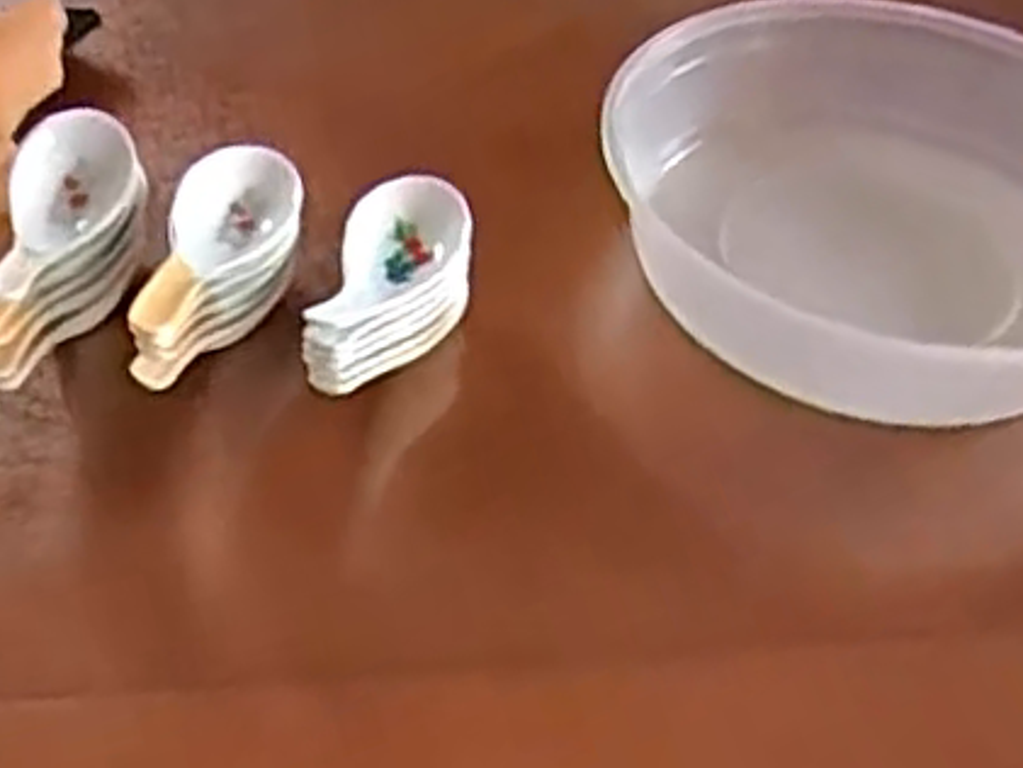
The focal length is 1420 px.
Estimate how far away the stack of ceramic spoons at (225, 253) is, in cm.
53.9
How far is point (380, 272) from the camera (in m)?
0.513
